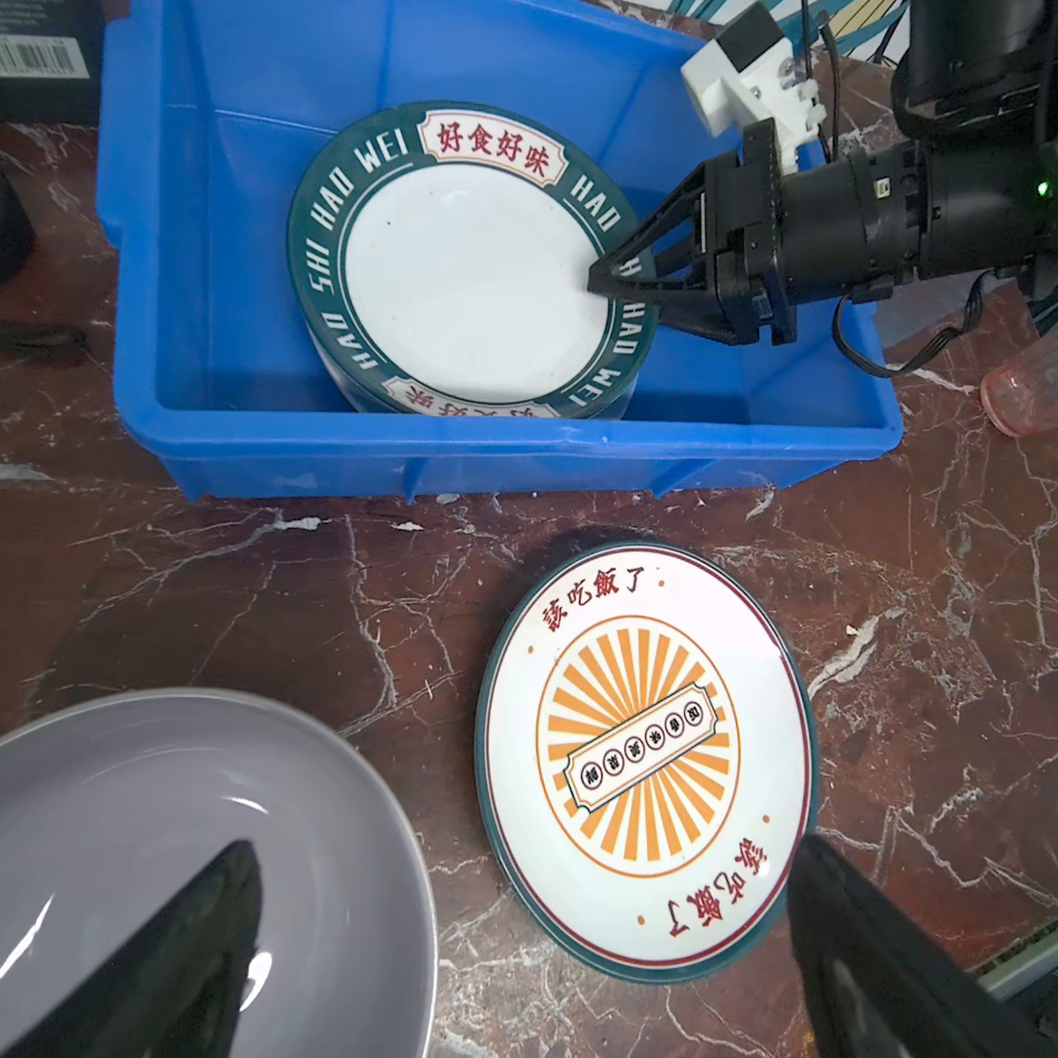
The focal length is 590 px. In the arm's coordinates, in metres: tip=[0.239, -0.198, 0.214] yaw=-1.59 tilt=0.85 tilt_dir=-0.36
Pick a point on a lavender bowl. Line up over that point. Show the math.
Lavender bowl: at (45, 871)
Where the gripper would land: (399, 805)
Offset right in the picture ≈ -0.111 m
Offset up in the picture ≈ -0.022 m
Picture right, in the arm's axes = (cos(yaw), sin(yaw)) = (cos(-1.59), sin(-1.59)) = (-0.019, -1.000)
Picture up, in the arm's axes = (-sin(yaw), cos(yaw)) = (1.000, -0.019)
Move = offset right * picture right + offset up * picture up = -0.111 * (-0.019, -1.000) + (-0.022) * (1.000, -0.019) = (-0.020, 0.111) m
Target = tip + move = (0.239, -0.198) + (-0.020, 0.111) = (0.219, -0.087) m
Distance to move = sqrt((-0.020)^2 + 0.111^2) = 0.113 m
Lined up to begin with (within 0.02 m)? 0.113 >= 0.02, so no
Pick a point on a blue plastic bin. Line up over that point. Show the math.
Blue plastic bin: at (503, 448)
Where the gripper would land: (399, 805)
Offset right in the picture ≈ 0.036 m
Offset up in the picture ≈ 0.124 m
Picture right, in the arm's axes = (cos(yaw), sin(yaw)) = (cos(-1.59), sin(-1.59)) = (-0.019, -1.000)
Picture up, in the arm's axes = (-sin(yaw), cos(yaw)) = (1.000, -0.019)
Move = offset right * picture right + offset up * picture up = 0.036 * (-0.019, -1.000) + 0.124 * (1.000, -0.019) = (0.123, -0.038) m
Target = tip + move = (0.239, -0.198) + (0.123, -0.038) = (0.362, -0.236) m
Distance to move = sqrt(0.123^2 + (-0.038)^2) = 0.129 m
Lined up to begin with (within 0.02 m)? 0.129 >= 0.02, so no
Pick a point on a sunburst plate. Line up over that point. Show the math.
Sunburst plate: at (644, 761)
Where the gripper would land: (399, 805)
Offset right in the picture ≈ 0.150 m
Offset up in the picture ≈ 0.008 m
Picture right, in the arm's axes = (cos(yaw), sin(yaw)) = (cos(-1.59), sin(-1.59)) = (-0.019, -1.000)
Picture up, in the arm's axes = (-sin(yaw), cos(yaw)) = (1.000, -0.019)
Move = offset right * picture right + offset up * picture up = 0.150 * (-0.019, -1.000) + 0.008 * (1.000, -0.019) = (0.005, -0.150) m
Target = tip + move = (0.239, -0.198) + (0.005, -0.150) = (0.244, -0.348) m
Distance to move = sqrt(0.005^2 + (-0.150)^2) = 0.150 m
Lined up to begin with (within 0.02 m)? 0.150 >= 0.02, so no
